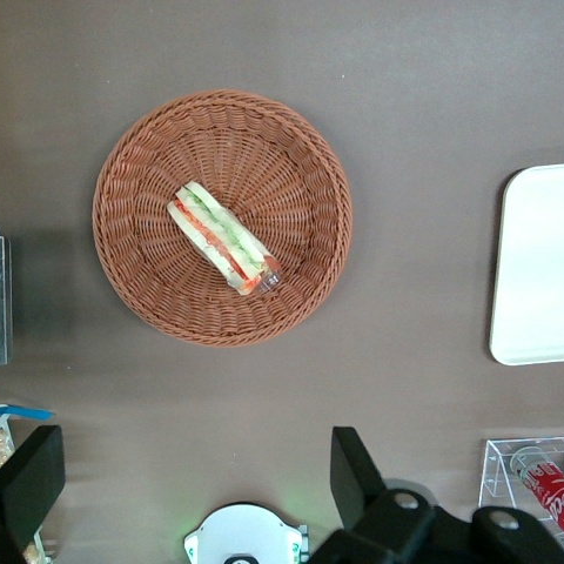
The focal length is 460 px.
distance gripper fingertips→the sandwich at (222, 239)? Approx. 332 mm
